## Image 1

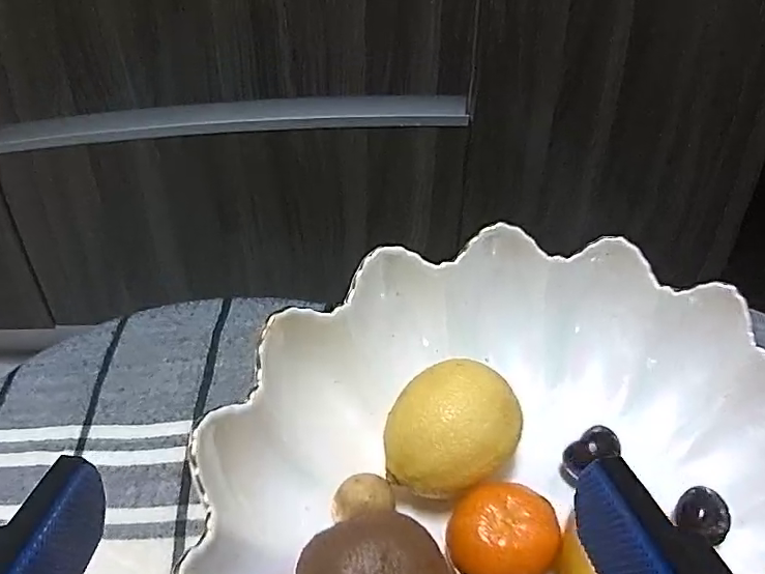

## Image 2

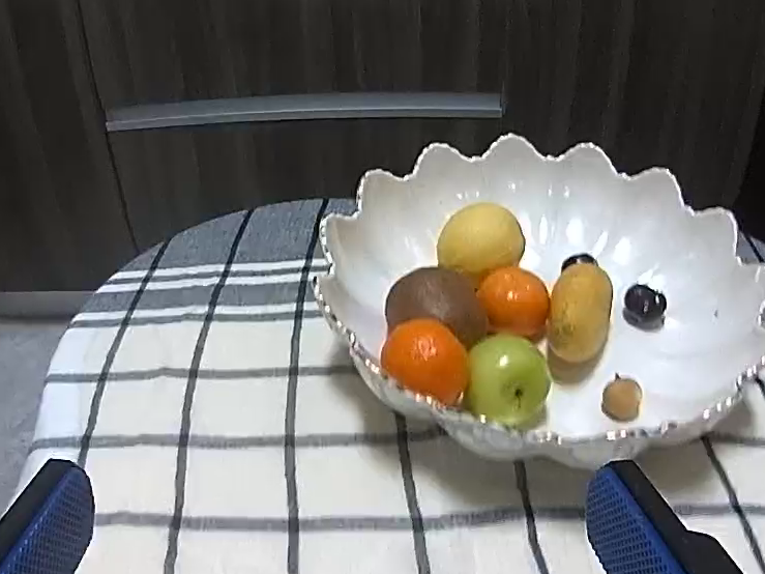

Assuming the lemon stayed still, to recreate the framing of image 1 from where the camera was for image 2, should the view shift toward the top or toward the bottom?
Toward the top

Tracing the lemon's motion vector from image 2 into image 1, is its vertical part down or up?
Down

